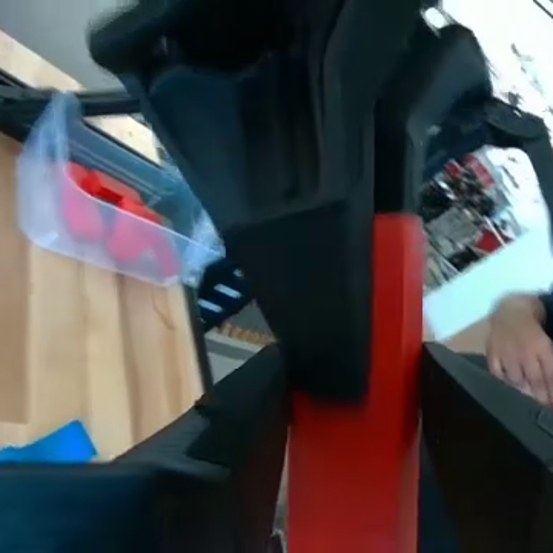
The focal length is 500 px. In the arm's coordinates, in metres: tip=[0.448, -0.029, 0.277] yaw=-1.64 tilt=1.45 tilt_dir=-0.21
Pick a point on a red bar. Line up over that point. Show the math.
Red bar: pixel (400, 292)
Spot straight below the gripper: left of the image
Error right in the image ~ -0.014 m, after correcting for the viewing angle (in raw pixels, the point is right of the landing spot)
Error up in the image ~ -0.006 m
Image right, in the arm's axes = (cos(yaw), sin(yaw)) = (cos(-1.64), sin(-1.64)) = (-0.069, -0.998)
Image up, in the arm's axes = (-sin(yaw), cos(yaw)) = (0.998, -0.069)
Move = error right * image right + error up * image up = -0.014 * (-0.069, -0.998) + (-0.006) * (0.998, -0.069) = (-0.005, 0.014) m
Target = tip + move = (0.448, -0.029) + (-0.005, 0.014) = (0.443, -0.015) m
Distance to move = sqrt((-0.005)**2 + 0.014**2) = 0.015 m
Lined up to begin with (within 0.02 m)? 0.015 < 0.02, so yes
